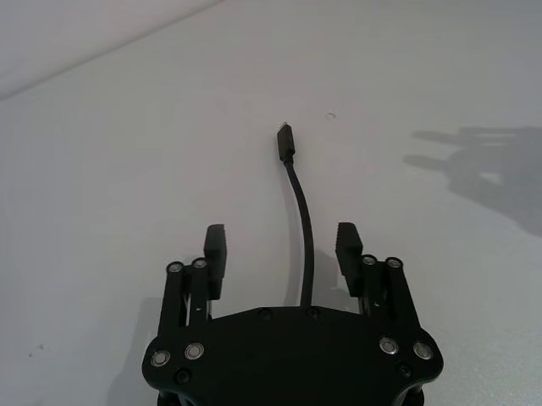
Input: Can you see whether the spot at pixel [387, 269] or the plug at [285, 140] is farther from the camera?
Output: plug at [285, 140]
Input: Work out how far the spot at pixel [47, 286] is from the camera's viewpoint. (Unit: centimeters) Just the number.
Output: 19
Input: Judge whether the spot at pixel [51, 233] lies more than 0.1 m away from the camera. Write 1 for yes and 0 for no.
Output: 1
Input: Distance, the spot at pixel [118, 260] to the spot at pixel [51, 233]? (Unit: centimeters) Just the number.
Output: 6
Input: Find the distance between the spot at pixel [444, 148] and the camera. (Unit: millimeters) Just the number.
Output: 239
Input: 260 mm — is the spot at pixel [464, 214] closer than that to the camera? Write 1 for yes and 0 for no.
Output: 1
